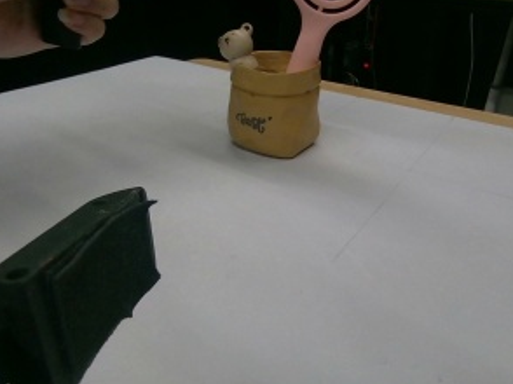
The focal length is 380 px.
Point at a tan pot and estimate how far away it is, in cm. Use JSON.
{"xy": [273, 110], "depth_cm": 31.3}
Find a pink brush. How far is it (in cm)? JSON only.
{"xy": [344, 0], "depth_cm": 28.7}
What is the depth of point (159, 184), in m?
0.300
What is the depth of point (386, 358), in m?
0.171
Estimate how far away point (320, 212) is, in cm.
26.9
